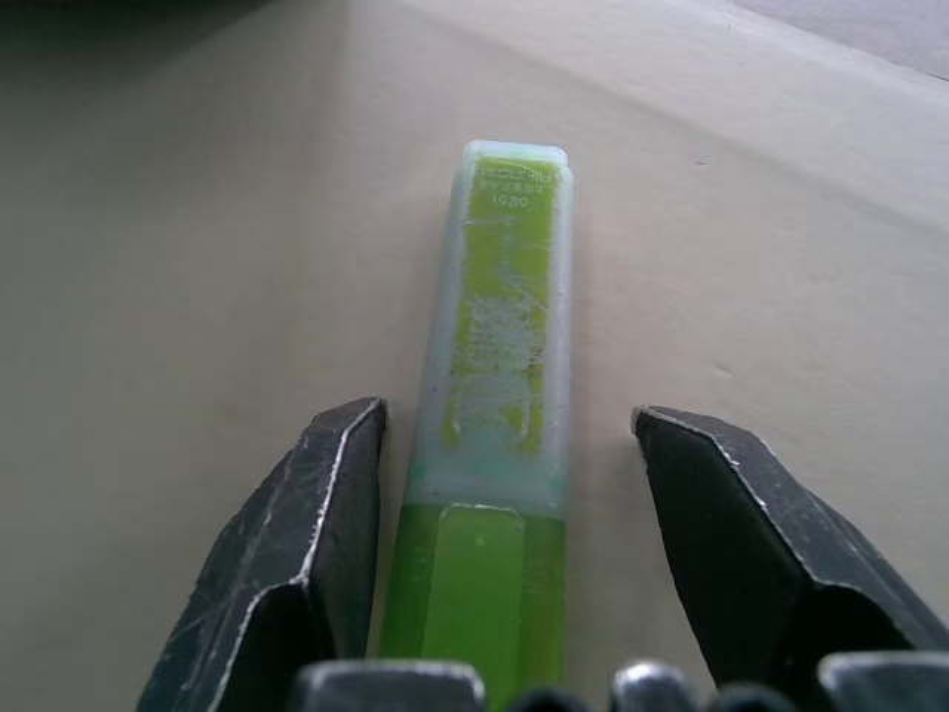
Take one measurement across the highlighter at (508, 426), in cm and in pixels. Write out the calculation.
True size ~ 2.4 cm
Endpoints: (418, 424), (567, 428)
Apparent size = sqrt((567 - 418)**2 + (428 - 424)**2) = 149 px
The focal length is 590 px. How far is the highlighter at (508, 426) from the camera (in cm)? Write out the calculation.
Distance = focal length * true size / apparent size = 590 * 2.4 / 149 = 9.5 cm
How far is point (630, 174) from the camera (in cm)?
14.4
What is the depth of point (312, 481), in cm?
7.0
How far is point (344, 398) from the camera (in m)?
0.108
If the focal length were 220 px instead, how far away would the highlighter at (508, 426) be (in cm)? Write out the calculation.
Distance = focal length * true size / apparent size = 220 * 2.4 / 149 = 3.5 cm
